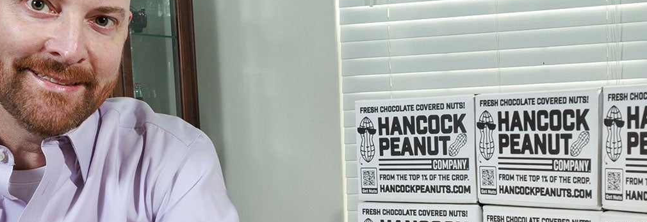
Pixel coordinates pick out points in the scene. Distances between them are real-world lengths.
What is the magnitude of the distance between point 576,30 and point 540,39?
4.1 inches

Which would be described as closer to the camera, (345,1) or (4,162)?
(4,162)

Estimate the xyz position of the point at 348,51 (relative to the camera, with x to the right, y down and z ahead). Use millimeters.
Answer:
(83, -185, 2481)

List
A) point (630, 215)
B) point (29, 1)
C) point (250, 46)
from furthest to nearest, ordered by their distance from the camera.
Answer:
point (250, 46) > point (29, 1) > point (630, 215)

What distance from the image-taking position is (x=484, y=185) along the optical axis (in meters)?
0.84

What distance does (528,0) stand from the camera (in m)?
2.27

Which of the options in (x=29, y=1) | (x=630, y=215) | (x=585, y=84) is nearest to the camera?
(x=630, y=215)

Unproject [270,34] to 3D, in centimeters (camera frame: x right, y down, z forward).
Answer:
(-16, -24, 257)

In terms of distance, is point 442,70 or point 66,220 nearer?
point 66,220

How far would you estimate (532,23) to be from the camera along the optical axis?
2.26m

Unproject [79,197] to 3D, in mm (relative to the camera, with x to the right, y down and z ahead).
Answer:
(-346, 124, 1194)

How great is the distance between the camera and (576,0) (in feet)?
7.25

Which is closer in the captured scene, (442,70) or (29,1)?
(29,1)

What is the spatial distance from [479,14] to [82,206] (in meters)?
1.46

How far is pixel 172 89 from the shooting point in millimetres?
2598

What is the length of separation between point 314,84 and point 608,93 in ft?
5.88

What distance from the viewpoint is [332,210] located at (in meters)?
2.50

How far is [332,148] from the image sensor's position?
8.16 feet

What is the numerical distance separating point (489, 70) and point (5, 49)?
1490mm

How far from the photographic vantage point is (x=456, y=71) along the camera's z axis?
2363 mm

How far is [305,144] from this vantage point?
253 centimetres

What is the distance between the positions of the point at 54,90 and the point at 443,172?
58 centimetres

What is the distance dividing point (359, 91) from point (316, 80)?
0.14 m
